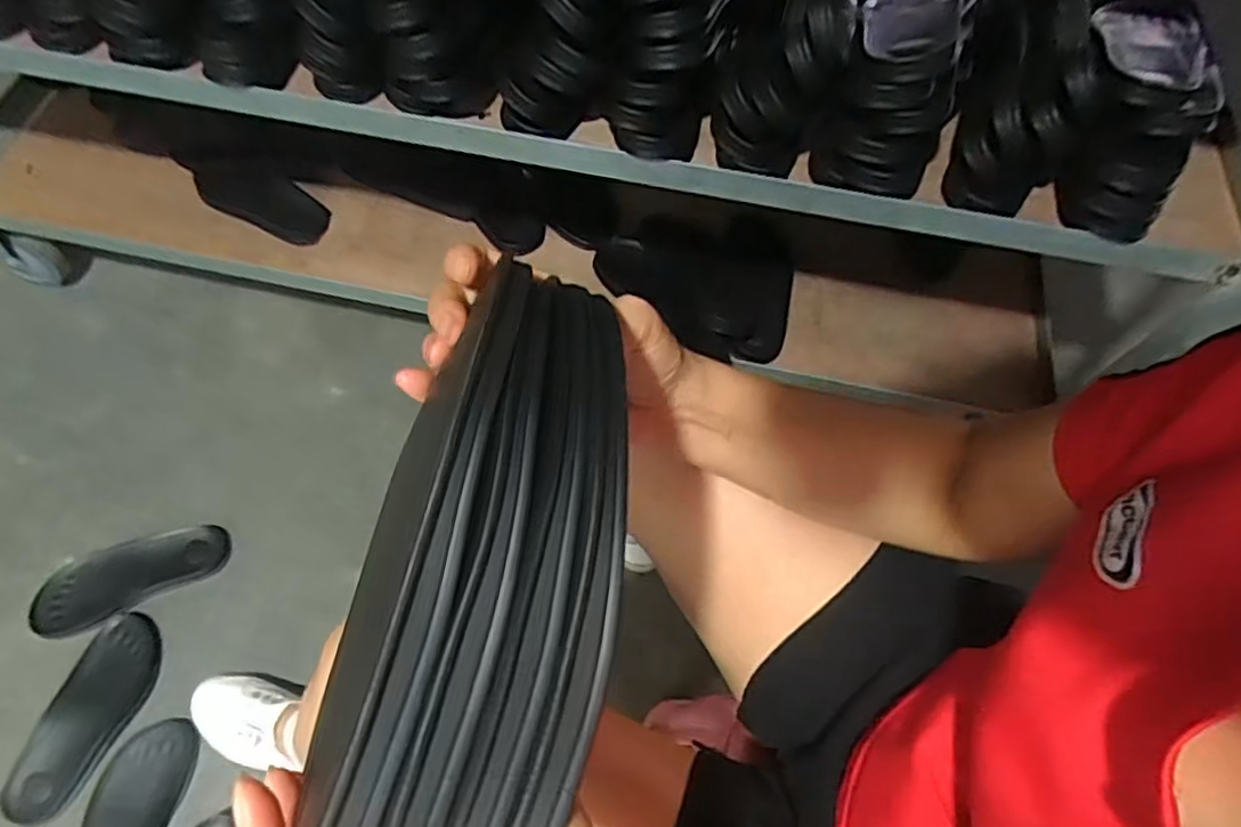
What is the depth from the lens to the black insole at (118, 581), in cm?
90.2
